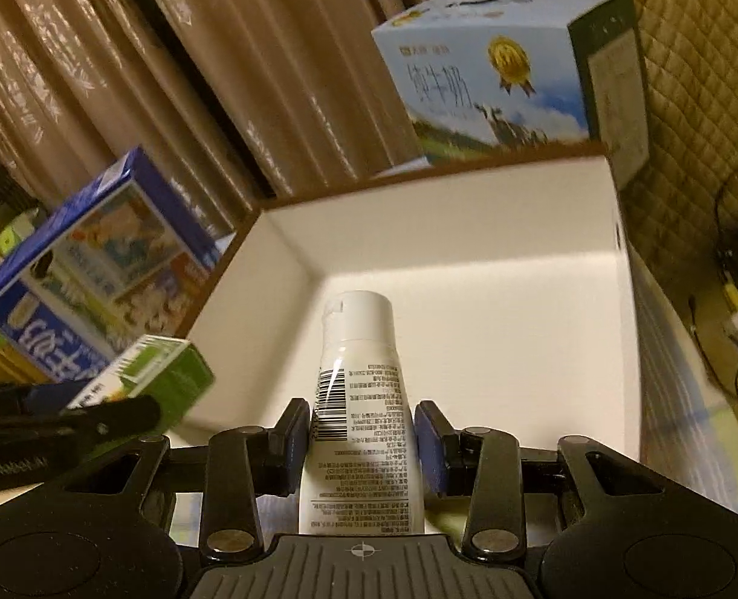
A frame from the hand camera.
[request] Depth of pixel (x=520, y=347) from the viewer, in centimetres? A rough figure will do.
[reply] The depth is 35 cm.
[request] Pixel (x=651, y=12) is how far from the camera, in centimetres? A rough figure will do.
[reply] The depth is 39 cm.
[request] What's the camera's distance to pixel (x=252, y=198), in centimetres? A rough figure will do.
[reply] That's 160 cm.
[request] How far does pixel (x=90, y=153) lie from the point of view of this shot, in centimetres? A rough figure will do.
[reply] Roughly 144 cm from the viewpoint.
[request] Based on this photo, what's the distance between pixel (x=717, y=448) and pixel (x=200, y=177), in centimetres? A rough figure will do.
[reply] Close to 165 cm.
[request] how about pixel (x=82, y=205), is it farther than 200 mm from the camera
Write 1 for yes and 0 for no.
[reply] 1
